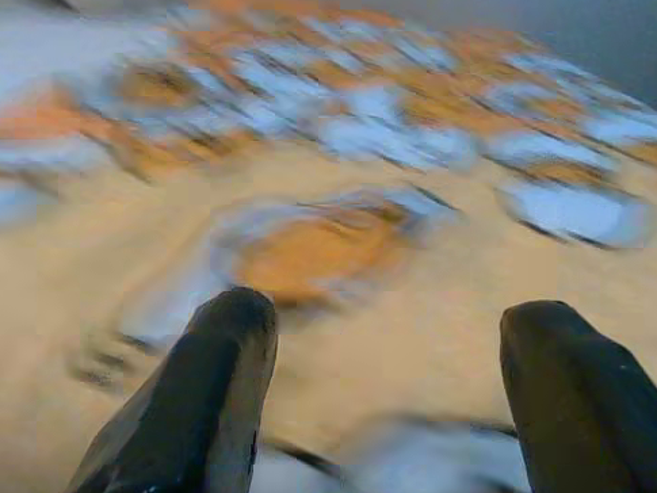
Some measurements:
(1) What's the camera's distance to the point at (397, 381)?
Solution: Approx. 12.4 in.
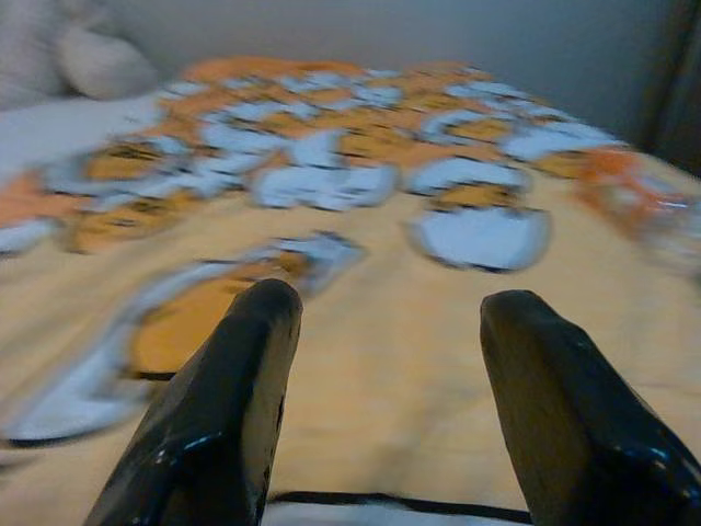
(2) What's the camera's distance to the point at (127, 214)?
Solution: Approx. 18.8 in.
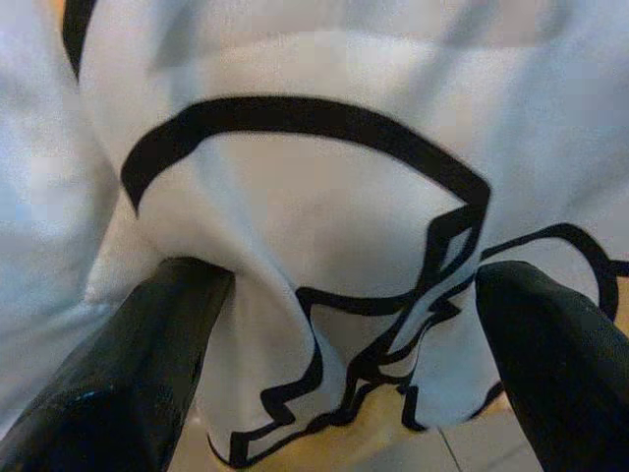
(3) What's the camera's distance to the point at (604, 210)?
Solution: Approx. 4.1 in.
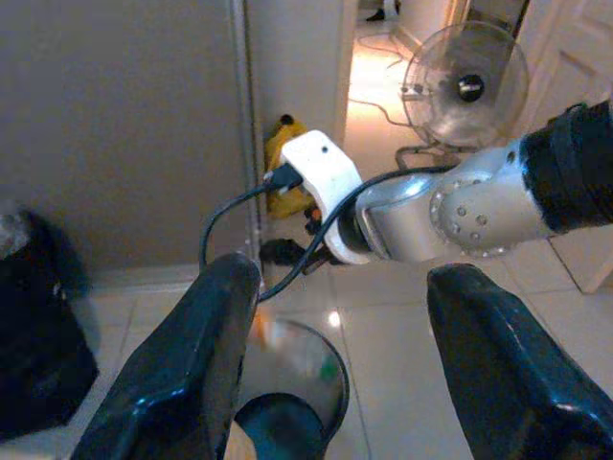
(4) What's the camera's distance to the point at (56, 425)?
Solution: Approx. 32.2 in.
